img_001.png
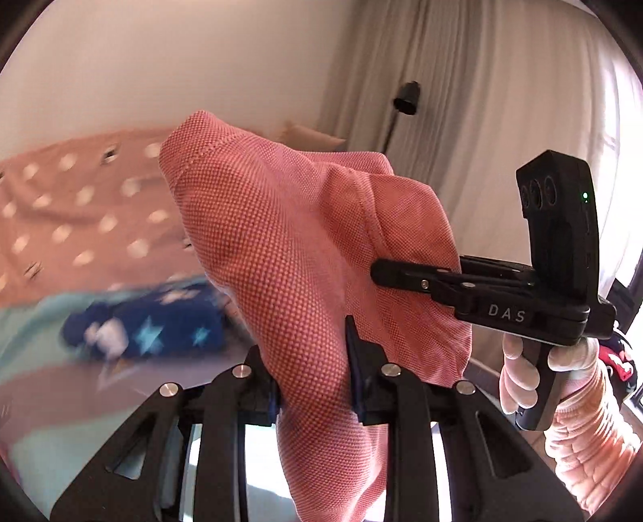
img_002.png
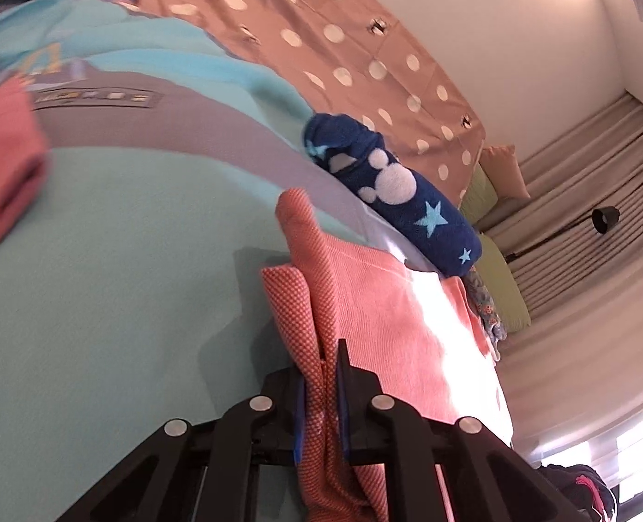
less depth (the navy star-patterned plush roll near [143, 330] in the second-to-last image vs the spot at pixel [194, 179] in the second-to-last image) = the spot at pixel [194, 179] in the second-to-last image
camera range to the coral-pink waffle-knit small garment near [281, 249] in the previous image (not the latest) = 10 cm
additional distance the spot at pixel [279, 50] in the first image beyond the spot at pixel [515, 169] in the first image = 22 cm
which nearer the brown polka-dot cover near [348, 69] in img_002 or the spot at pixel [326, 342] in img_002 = the spot at pixel [326, 342] in img_002
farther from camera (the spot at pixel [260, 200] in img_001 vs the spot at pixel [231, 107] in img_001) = the spot at pixel [231, 107] in img_001
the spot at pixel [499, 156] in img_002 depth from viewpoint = 116 cm
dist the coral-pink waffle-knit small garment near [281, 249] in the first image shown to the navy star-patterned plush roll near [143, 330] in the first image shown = 39 cm
